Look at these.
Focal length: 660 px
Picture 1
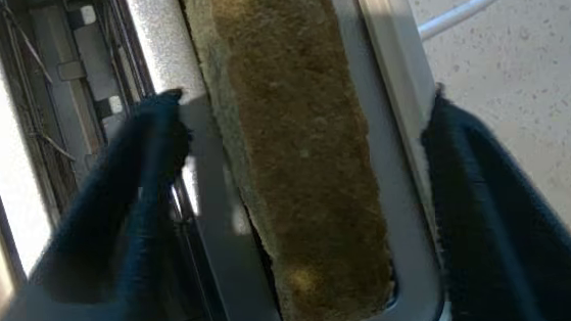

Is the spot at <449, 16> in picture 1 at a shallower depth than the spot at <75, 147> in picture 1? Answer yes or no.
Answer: No
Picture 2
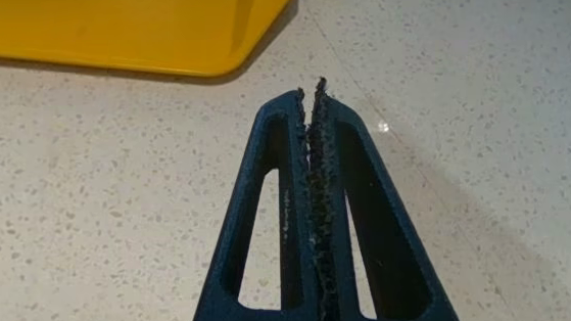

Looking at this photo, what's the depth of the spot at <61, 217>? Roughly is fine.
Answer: Around 349 mm
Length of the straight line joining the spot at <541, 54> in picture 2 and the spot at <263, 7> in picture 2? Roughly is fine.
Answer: Around 193 mm
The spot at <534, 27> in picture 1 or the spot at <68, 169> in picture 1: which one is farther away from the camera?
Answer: The spot at <534, 27> in picture 1
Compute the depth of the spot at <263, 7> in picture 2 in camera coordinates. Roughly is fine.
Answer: Around 416 mm
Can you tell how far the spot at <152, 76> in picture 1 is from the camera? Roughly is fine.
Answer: Around 148 mm
